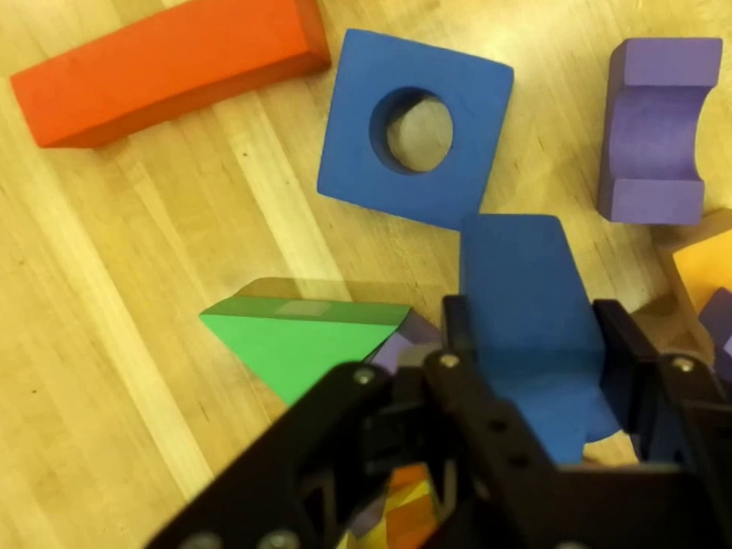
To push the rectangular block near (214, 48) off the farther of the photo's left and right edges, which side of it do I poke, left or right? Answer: Left
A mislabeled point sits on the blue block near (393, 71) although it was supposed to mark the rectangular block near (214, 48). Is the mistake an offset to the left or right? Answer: Right
